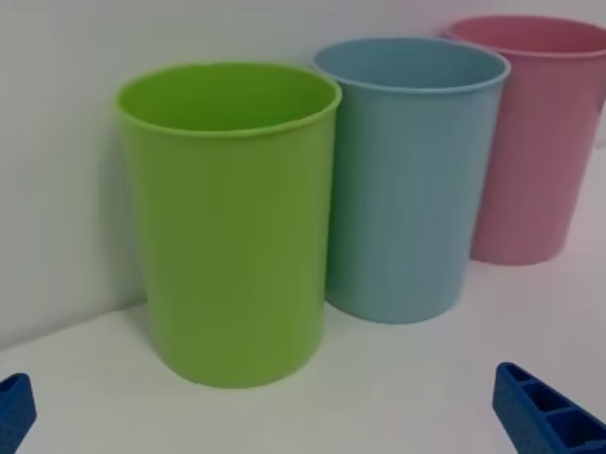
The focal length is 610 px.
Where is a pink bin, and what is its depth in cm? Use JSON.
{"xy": [536, 142], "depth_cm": 57.0}
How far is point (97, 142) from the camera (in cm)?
50.9
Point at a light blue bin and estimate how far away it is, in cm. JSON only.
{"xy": [409, 182], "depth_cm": 49.1}
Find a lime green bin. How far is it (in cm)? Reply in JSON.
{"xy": [229, 227], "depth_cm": 41.8}
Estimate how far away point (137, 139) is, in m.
0.409
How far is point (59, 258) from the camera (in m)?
0.537
